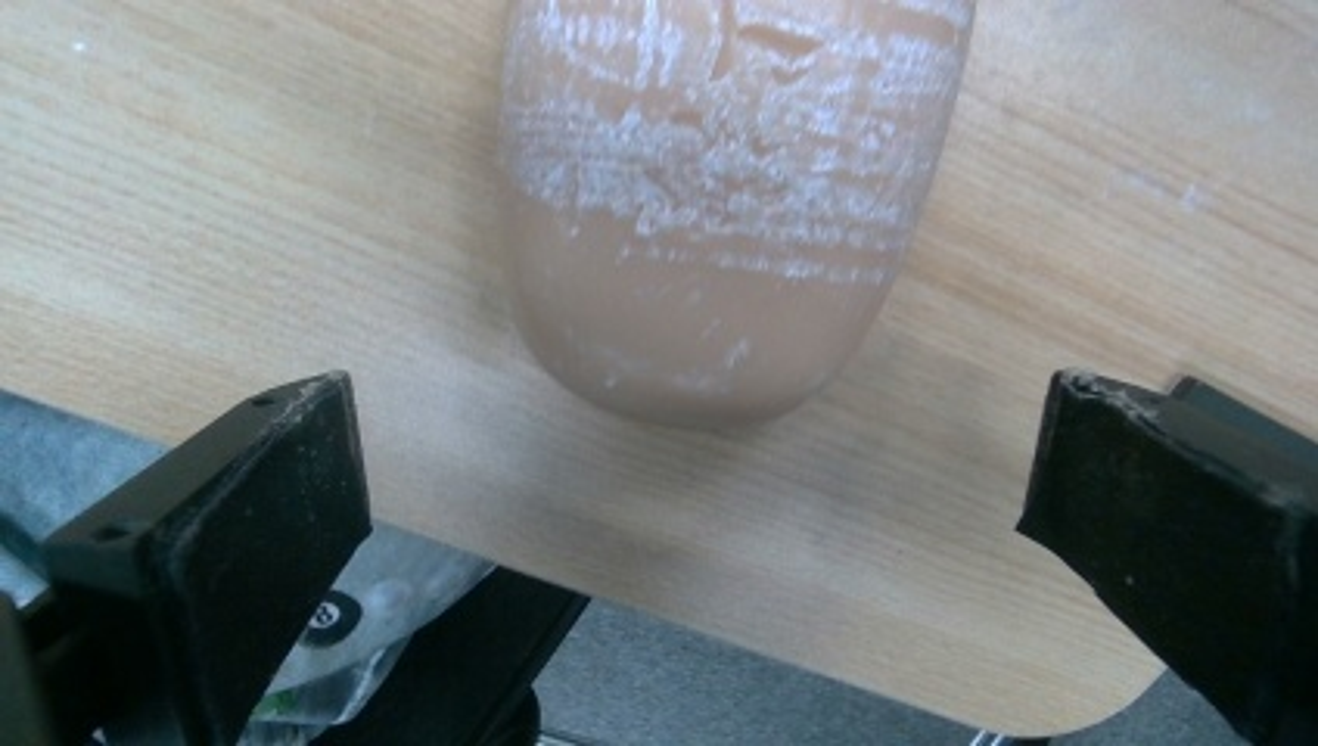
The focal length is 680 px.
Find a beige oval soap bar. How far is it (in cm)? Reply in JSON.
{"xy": [725, 125], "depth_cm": 7.9}
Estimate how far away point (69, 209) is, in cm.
11.1
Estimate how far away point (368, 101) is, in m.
0.10
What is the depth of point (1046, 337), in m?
0.12
